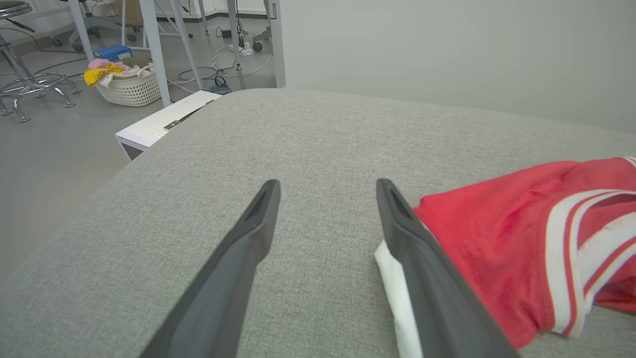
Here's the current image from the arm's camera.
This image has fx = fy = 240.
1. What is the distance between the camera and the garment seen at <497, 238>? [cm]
16.1 centimetres
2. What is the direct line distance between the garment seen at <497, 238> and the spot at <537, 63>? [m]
0.571 metres
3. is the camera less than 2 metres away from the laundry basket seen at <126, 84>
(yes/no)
yes
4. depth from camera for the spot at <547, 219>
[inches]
6.4 inches
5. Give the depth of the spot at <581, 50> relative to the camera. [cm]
47.1 centimetres
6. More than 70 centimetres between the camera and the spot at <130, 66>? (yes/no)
yes
